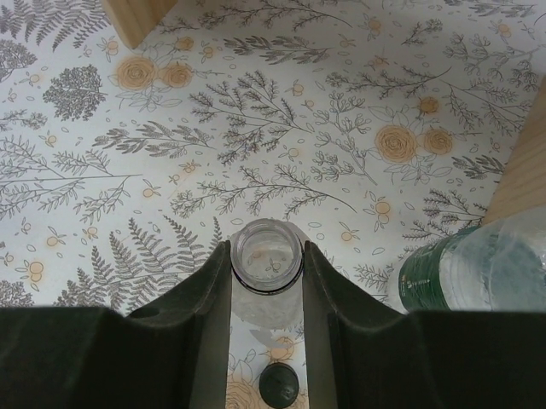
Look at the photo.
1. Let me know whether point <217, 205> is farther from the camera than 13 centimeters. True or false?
True.
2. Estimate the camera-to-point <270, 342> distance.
26.1 centimeters.
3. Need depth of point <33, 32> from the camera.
34.0 centimeters.
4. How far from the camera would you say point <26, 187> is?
29.3 centimeters.
